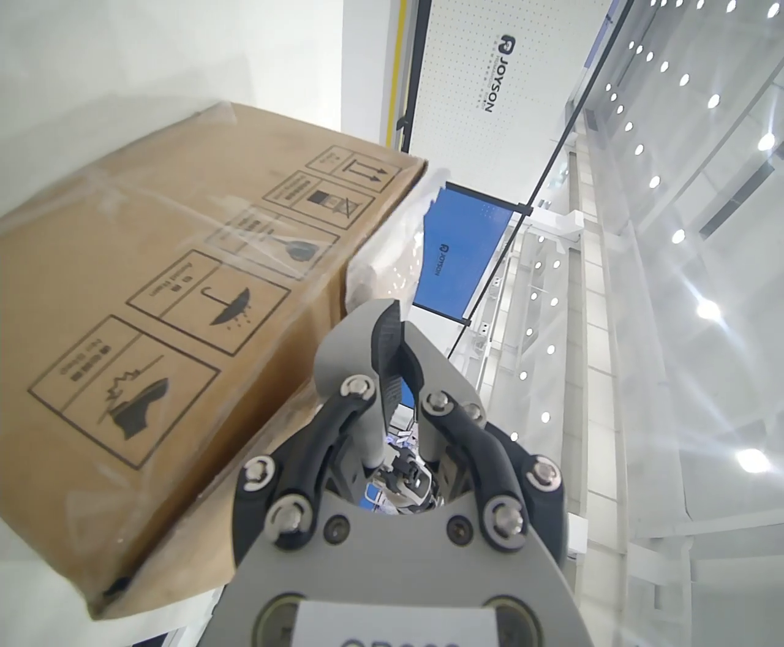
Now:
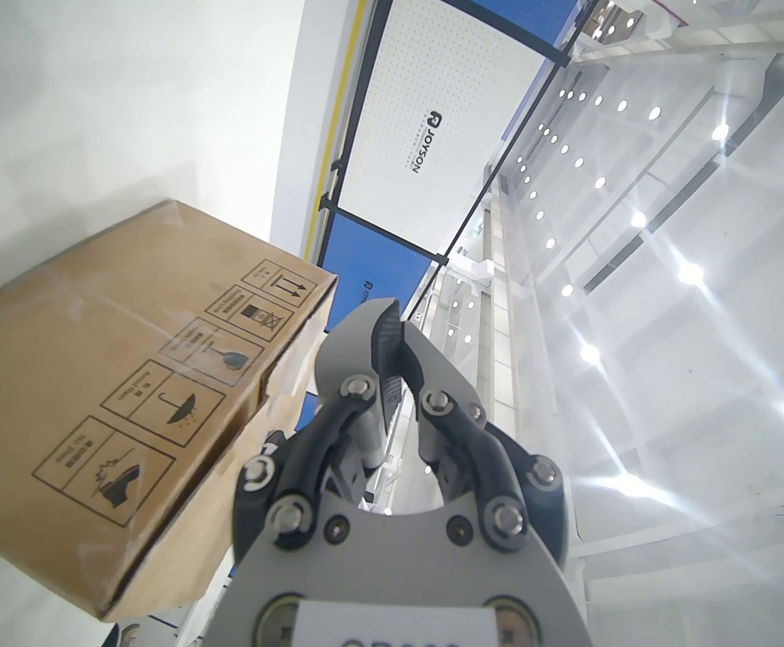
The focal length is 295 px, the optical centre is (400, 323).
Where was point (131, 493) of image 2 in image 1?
[153, 418]
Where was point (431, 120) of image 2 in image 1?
[503, 46]
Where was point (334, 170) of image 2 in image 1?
[400, 128]
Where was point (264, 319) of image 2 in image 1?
[337, 205]
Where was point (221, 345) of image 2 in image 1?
[283, 234]
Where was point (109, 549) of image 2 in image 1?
[113, 503]
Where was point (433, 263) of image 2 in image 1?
[513, 219]
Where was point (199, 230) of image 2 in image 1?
[254, 123]
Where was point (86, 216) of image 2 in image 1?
[127, 110]
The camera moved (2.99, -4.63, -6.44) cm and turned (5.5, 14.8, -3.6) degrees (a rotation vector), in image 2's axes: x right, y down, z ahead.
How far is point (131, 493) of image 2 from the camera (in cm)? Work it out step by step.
Match in image 1: (153, 418)
Lens distortion: too large to triangulate
Depth ≈ 12.0 cm
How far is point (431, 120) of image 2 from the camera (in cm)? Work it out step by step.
Match in image 1: (503, 46)
Lens distortion: too large to triangulate
Depth ≈ 188.5 cm
